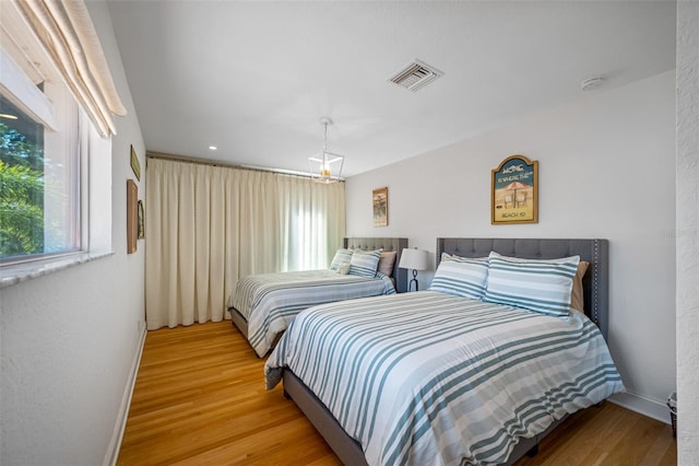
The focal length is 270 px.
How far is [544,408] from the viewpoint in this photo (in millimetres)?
1508

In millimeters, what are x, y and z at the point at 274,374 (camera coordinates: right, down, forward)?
(-599, 1133, 2193)

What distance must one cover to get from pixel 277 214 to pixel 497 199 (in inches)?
132

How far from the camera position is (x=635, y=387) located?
2055mm

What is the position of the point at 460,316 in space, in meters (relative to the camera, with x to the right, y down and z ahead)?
(0.79, 0.59, 1.94)

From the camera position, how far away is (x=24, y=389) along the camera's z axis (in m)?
0.64

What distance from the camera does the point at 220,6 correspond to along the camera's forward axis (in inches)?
54.5

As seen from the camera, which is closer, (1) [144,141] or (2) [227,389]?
(2) [227,389]

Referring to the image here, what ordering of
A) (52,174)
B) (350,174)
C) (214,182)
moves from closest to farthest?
(52,174), (214,182), (350,174)

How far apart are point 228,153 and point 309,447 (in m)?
3.58

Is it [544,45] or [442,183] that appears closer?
[544,45]

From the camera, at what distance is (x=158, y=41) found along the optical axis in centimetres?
163

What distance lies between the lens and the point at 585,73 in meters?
1.93

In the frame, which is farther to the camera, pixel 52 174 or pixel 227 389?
pixel 227 389

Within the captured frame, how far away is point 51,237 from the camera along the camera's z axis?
1041 millimetres

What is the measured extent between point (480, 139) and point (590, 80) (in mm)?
1122

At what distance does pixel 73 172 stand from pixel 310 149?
260 centimetres

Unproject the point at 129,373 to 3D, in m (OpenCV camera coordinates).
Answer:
(-1.78, 1.14, 2.22)

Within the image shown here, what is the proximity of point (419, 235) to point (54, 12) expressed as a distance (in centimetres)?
365

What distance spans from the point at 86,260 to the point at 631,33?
290cm

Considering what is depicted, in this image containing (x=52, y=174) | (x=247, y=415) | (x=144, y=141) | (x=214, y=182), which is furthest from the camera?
(x=214, y=182)

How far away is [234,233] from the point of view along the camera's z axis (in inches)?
172

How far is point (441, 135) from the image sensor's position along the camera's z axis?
3.09m
